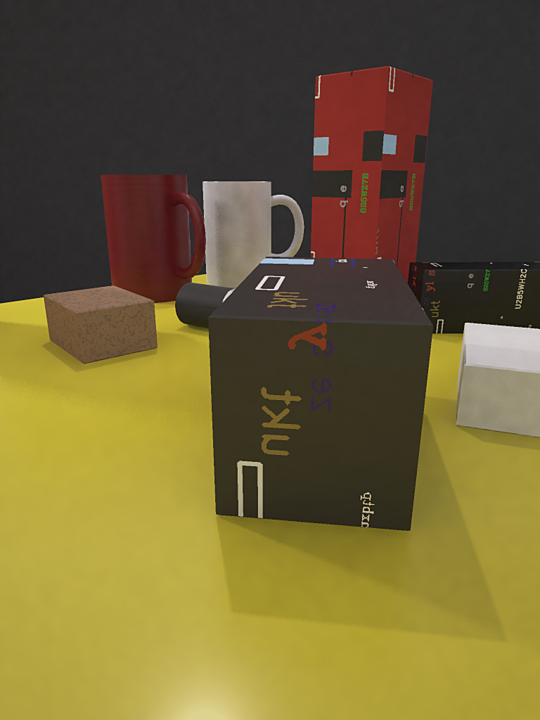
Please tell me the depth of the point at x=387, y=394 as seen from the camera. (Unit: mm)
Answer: I'd say 156 millimeters.
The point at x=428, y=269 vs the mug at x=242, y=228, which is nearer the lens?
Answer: The point at x=428, y=269 is nearer.
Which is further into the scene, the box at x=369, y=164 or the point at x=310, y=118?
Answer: The point at x=310, y=118 lies farther out.
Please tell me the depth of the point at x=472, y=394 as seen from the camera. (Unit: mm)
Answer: I'd say 237 millimeters.
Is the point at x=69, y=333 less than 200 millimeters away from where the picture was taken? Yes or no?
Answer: no
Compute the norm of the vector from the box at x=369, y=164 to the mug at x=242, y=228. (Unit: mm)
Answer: Straight line: 172 millimeters.
